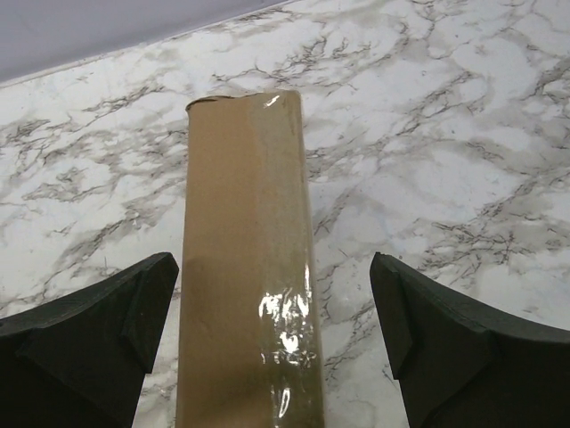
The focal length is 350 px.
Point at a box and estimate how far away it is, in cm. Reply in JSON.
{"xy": [250, 370], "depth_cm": 14.5}
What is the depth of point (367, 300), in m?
0.331
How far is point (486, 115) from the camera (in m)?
0.390
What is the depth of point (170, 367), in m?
0.319
